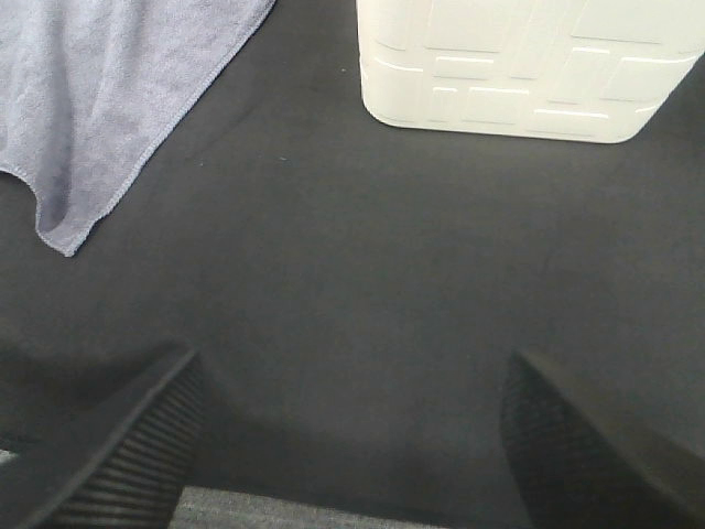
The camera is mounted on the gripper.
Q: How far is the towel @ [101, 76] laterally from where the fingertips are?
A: left by 0.195 m
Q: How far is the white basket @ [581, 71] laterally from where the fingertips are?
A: right by 0.151 m
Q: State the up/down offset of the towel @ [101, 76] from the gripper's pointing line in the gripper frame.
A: up by 0.039 m
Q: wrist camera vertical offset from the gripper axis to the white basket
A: up by 0.049 m
